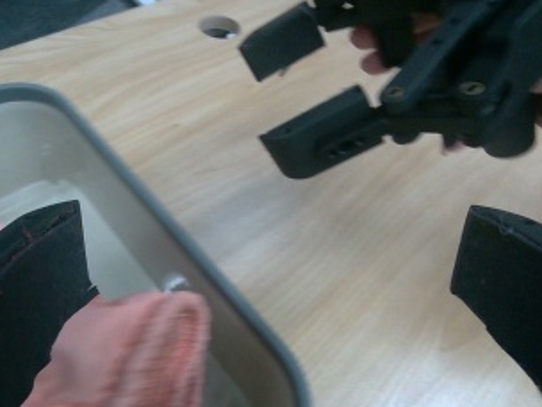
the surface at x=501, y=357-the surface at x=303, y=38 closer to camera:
The surface at x=303, y=38.
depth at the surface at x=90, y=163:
0.239 metres.
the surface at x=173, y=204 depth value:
0.307 metres.
